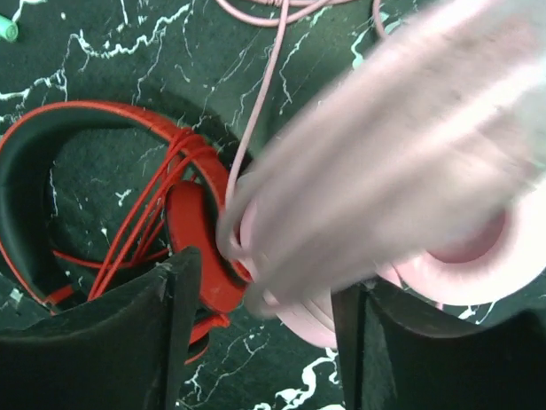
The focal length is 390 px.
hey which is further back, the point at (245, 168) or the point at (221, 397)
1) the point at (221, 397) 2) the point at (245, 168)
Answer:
1
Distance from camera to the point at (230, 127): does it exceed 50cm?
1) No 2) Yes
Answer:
1
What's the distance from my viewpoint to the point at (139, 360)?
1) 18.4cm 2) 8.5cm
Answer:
2
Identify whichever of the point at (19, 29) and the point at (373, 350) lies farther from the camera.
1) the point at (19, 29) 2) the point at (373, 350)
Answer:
1
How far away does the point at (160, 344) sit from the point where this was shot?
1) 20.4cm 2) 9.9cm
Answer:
2
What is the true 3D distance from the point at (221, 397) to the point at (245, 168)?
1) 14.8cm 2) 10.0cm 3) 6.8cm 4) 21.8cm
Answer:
4
